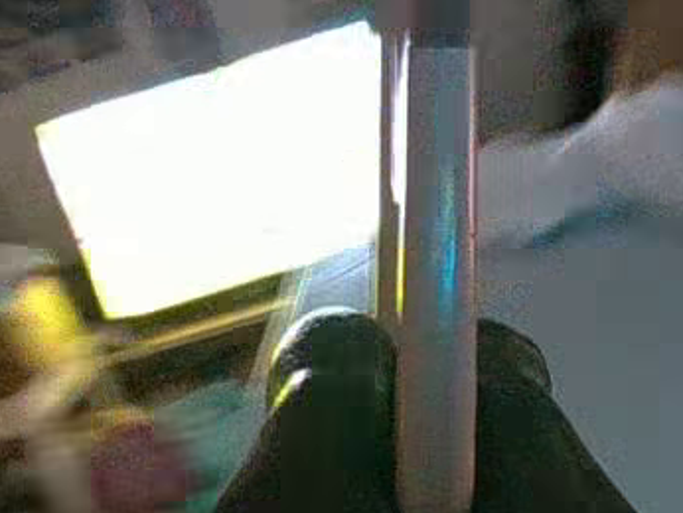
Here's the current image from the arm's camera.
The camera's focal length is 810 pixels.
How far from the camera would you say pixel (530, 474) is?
2.5 in
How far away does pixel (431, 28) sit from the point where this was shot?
3.1 in
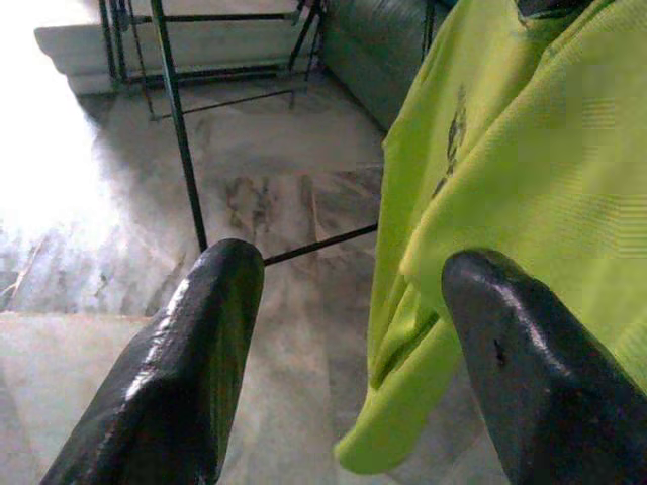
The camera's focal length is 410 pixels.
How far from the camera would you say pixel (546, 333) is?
2.5 in
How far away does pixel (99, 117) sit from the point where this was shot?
44.7 in
